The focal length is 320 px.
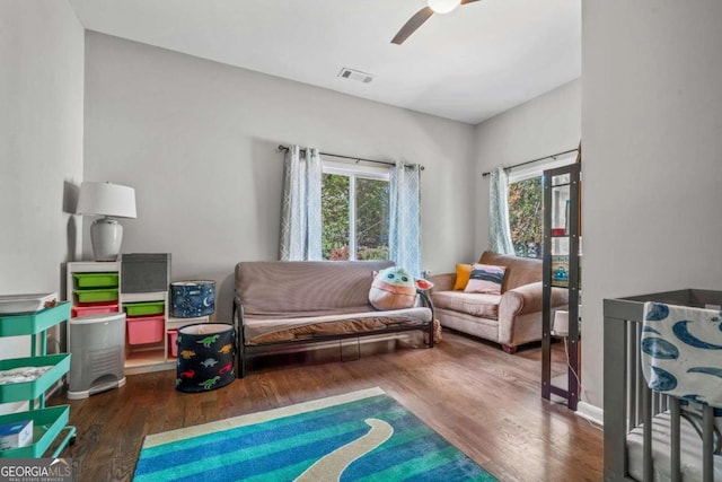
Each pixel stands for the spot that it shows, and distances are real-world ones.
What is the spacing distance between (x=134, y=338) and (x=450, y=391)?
2.40m

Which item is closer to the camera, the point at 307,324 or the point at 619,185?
the point at 619,185

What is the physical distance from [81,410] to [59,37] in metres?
2.45

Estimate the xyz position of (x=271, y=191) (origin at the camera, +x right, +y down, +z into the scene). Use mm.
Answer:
(-942, -521, 3359)

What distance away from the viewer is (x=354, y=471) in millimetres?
1412

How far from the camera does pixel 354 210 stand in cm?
388

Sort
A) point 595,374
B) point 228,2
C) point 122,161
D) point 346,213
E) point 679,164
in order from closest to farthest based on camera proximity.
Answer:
point 679,164
point 595,374
point 228,2
point 122,161
point 346,213

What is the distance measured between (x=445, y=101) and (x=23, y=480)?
4346 mm

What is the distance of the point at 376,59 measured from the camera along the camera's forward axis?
304 cm

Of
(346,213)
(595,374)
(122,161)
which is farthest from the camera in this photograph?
(346,213)

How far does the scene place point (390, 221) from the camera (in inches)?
156

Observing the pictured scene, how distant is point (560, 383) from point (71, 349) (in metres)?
3.20

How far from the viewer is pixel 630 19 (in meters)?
1.72

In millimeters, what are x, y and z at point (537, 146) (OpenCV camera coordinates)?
(2112, -1133, 3826)

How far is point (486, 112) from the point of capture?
424cm

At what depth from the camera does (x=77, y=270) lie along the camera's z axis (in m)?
2.33

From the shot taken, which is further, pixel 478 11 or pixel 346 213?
pixel 346 213

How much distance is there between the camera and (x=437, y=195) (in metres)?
4.38

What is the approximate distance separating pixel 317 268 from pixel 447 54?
2390 millimetres

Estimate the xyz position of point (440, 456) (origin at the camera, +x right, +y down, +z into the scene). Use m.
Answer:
(0.38, 1.02, 1.51)

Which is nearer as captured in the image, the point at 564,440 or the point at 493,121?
the point at 564,440

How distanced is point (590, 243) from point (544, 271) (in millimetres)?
371

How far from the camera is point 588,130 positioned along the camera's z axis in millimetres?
1908
